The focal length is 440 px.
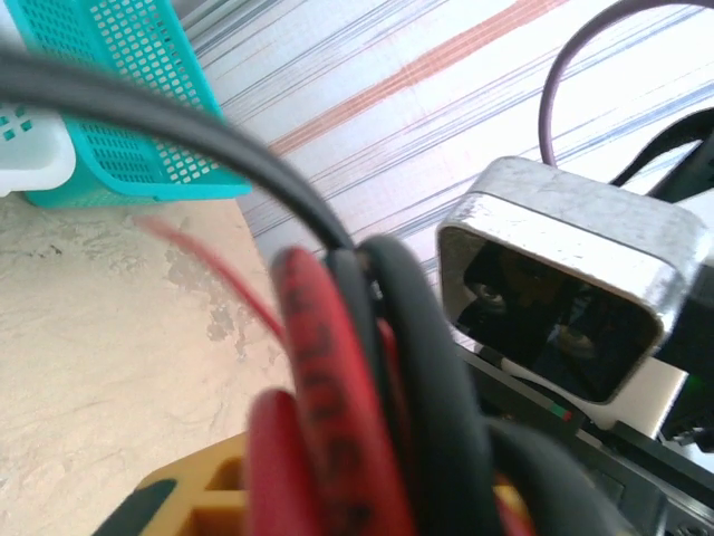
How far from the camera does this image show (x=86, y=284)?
0.40m

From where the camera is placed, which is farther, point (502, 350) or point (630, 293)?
point (502, 350)

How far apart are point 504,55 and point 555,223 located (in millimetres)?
705

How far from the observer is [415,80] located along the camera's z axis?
70.7 centimetres

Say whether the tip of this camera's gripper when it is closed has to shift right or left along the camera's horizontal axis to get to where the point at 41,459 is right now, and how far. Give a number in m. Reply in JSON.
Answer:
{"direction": "left", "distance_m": 0.223}

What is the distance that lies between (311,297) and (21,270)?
389 millimetres

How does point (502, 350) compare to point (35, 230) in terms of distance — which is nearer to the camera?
point (502, 350)

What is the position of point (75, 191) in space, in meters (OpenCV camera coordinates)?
(-0.229, -0.061, 0.356)

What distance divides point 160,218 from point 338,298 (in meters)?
0.53

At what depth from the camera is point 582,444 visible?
0.11 metres

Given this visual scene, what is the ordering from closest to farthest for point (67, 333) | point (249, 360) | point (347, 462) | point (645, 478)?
1. point (347, 462)
2. point (645, 478)
3. point (67, 333)
4. point (249, 360)

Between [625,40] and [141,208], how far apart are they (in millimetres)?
712

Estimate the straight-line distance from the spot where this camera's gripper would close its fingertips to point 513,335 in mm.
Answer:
42

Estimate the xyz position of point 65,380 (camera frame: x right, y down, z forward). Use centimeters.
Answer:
(-23.1, 9.2, 34.6)

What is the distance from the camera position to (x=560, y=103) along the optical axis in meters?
0.67

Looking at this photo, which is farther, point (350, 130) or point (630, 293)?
point (350, 130)

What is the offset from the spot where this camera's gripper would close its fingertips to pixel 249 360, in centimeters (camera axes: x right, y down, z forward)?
(-13.9, 9.3, 48.9)

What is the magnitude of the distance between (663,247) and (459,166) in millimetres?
675

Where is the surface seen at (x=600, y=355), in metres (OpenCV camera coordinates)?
(0.050, 0.018, 0.087)

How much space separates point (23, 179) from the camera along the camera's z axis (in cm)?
26.5

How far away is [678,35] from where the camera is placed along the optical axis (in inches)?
24.30

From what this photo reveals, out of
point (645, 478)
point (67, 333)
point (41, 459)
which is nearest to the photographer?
point (645, 478)

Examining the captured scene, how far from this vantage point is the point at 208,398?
48.3cm

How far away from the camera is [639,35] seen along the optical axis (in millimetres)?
627

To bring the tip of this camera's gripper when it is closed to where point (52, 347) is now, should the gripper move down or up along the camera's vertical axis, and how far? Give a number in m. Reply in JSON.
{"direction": "down", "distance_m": 0.032}

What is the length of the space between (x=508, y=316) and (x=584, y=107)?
69.3 centimetres

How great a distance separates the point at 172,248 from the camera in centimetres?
53.2
